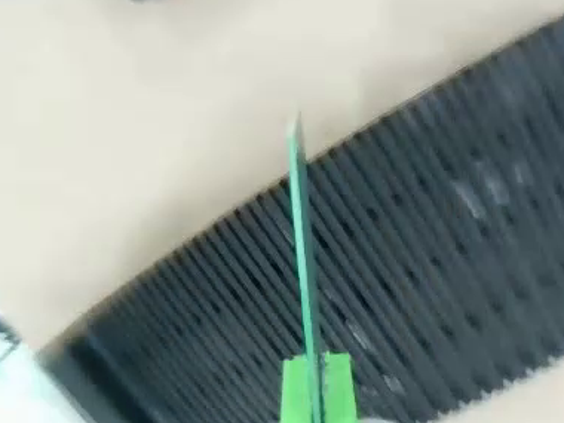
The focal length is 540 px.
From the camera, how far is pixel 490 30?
10.13 inches

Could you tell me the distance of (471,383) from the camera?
0.977 ft

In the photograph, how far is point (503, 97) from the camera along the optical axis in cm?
24.8

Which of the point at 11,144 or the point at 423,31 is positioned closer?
the point at 423,31

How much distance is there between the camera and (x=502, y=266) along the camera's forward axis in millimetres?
274

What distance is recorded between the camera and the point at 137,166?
32.4 cm

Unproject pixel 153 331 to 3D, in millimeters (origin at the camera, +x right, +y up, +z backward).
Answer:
(-83, -75, -333)

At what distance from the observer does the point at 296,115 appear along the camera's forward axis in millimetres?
293

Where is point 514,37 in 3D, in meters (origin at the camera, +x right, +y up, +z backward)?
(0.119, 0.094, -0.255)

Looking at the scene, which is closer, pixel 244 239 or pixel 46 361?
pixel 244 239

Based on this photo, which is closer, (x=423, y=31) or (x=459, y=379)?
(x=423, y=31)

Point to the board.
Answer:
(302, 242)

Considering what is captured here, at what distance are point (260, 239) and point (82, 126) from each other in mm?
137

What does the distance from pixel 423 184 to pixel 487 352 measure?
4.30 inches

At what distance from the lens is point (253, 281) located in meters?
0.307

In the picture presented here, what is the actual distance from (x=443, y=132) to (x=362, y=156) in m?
0.043

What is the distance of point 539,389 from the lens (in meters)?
0.308

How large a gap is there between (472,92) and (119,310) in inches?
9.74
